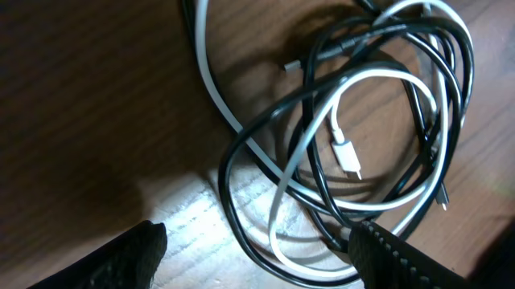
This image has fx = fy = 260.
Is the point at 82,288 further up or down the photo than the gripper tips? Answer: down
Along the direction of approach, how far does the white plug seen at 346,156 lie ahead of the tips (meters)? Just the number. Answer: 0.049
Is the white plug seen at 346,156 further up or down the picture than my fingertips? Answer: up
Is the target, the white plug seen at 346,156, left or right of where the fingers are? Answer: right
